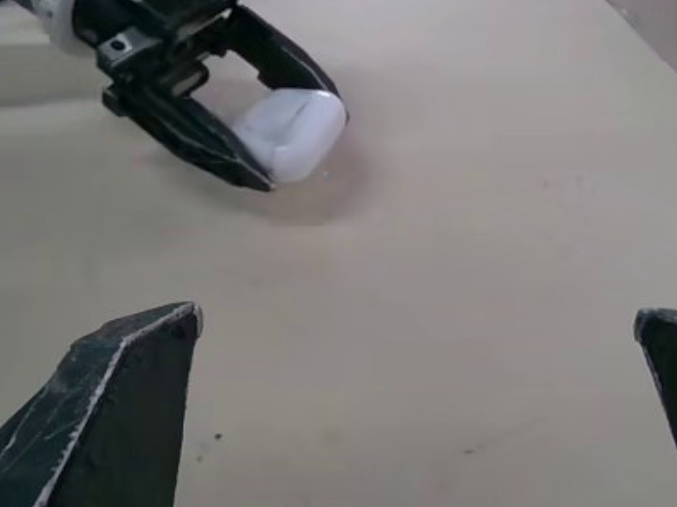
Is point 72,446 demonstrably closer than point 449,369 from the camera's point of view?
Yes

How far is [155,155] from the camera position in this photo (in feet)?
1.021

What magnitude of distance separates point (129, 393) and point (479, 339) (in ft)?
0.596

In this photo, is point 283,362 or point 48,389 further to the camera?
point 283,362

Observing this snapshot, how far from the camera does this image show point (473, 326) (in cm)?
24.5

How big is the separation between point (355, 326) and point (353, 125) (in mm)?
119

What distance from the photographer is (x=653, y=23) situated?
399mm

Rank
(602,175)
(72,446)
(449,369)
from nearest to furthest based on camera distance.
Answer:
(72,446) < (449,369) < (602,175)

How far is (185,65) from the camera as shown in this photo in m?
0.289

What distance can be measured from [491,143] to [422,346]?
0.404 ft

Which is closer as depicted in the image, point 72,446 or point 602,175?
point 72,446

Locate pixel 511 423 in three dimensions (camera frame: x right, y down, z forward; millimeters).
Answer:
(57, 56, 218)

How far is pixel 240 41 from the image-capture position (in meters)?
0.303

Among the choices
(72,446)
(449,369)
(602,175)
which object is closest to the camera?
(72,446)

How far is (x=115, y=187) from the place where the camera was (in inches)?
11.65

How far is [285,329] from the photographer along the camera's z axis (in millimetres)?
244

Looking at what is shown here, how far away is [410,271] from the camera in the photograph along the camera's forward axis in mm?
264

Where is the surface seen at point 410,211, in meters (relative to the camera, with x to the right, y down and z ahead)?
(0.031, -0.018, 0.286)

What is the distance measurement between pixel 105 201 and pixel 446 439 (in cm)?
17.4

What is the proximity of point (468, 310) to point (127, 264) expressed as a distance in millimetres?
133

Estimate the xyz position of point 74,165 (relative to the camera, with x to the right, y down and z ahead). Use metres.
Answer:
(-0.117, -0.039, 0.306)

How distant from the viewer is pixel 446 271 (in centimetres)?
26.3

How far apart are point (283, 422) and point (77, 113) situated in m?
0.197
